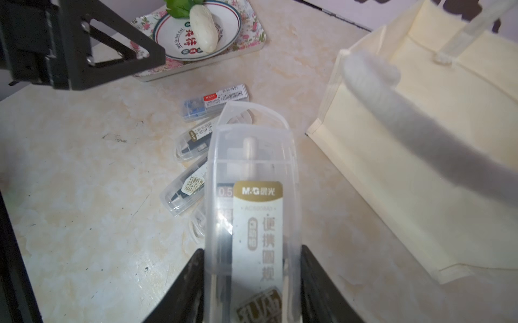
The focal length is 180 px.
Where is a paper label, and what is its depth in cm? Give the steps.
Location: (256, 287)
Opposite edges: (232, 251), (282, 252)
Apparent size = √((282 − 232)² + (252 − 251)²) = 50 px
Real size ≈ 2.1 cm
Depth = focal length × real size / apparent size = 180 × 2.1 / 50 = 7.6 cm
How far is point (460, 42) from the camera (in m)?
0.176
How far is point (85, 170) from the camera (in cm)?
30.1
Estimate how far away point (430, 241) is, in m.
0.215
